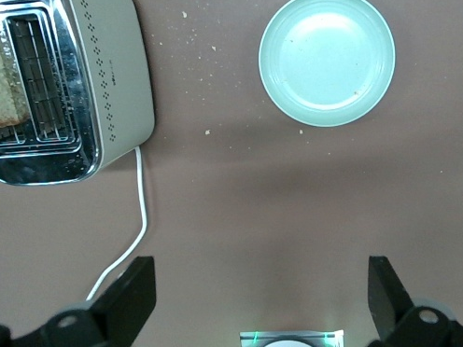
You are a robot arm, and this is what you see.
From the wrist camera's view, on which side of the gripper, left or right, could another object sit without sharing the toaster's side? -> right
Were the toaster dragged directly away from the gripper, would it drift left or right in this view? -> left
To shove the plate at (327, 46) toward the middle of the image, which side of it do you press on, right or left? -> right
